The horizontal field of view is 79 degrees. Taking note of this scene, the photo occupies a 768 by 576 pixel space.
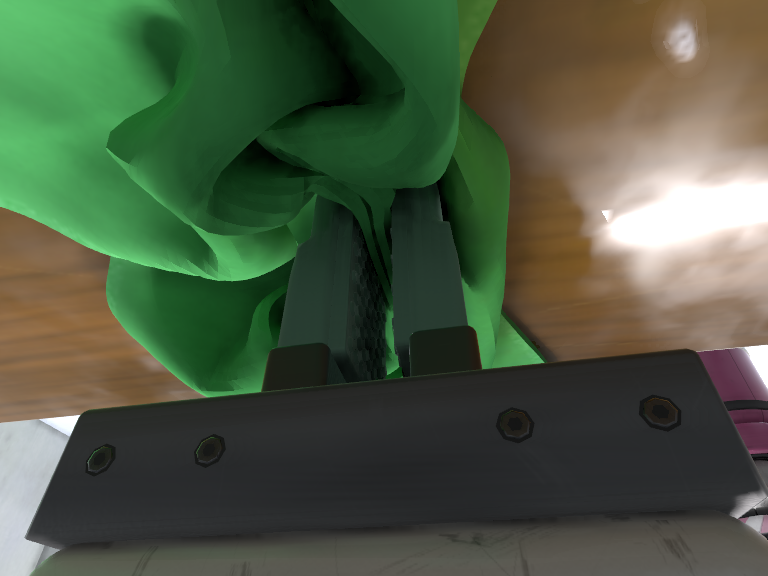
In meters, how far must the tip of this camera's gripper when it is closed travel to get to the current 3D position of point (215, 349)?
0.072

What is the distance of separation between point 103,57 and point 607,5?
0.340 ft

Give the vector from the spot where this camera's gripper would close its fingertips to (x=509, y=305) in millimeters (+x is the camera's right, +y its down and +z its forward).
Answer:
(44, 23, 38)

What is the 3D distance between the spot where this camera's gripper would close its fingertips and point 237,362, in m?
0.063

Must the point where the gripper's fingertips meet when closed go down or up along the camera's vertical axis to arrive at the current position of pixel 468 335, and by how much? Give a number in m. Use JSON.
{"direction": "down", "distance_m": 0.025}

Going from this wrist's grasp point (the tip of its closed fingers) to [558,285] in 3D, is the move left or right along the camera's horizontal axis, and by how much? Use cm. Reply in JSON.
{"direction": "right", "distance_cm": 5.9}

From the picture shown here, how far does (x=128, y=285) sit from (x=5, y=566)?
3.134m

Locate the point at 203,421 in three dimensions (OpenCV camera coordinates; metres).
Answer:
(-0.027, 0.020, 0.071)

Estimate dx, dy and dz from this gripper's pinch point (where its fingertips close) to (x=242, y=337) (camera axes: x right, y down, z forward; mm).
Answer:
(-49, 33, 26)

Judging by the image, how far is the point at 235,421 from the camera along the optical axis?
0.070 meters

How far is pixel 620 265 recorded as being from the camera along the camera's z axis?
152mm

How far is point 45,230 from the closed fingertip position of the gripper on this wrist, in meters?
0.104

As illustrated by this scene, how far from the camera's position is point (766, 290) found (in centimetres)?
16.1

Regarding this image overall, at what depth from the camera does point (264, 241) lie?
12.1cm

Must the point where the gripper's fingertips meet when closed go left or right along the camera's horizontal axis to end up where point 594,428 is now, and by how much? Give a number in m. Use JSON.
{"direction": "right", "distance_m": 0.025}

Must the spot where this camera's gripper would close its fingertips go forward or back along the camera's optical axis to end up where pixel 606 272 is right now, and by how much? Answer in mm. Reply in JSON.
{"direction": "forward", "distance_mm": 24}

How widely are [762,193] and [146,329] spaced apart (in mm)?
186

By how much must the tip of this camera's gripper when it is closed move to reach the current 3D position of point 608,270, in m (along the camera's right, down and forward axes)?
(0.073, 0.011, 0.023)

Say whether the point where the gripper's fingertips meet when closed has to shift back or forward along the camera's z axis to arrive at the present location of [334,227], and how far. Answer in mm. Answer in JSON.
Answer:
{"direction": "back", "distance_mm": 26}

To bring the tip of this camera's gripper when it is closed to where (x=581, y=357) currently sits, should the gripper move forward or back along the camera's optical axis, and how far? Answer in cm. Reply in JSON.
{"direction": "forward", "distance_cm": 6.4}
